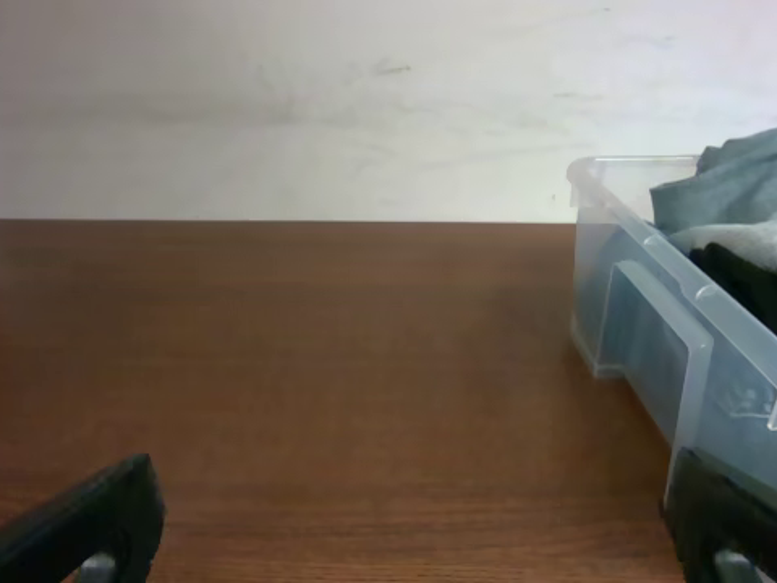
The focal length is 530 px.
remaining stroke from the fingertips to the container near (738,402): 12.3 centimetres.
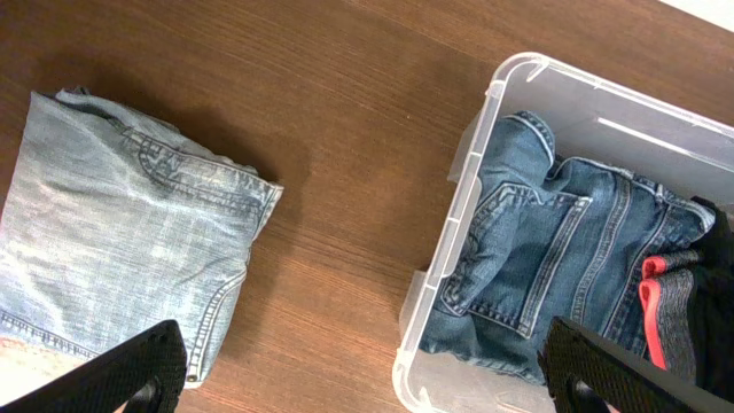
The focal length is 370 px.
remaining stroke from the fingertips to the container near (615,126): 24.8 centimetres.
